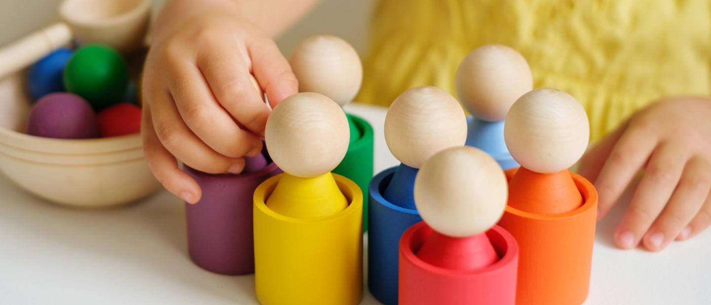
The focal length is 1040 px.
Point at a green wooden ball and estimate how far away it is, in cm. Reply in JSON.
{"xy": [97, 75], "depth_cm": 47.2}
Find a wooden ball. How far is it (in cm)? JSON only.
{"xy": [460, 192], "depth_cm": 31.6}
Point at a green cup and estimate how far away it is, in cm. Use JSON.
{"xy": [360, 160], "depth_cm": 41.5}
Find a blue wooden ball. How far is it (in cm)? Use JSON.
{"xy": [48, 73], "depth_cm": 48.7}
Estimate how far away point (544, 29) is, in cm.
57.2
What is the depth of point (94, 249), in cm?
41.3
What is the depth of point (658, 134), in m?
0.44
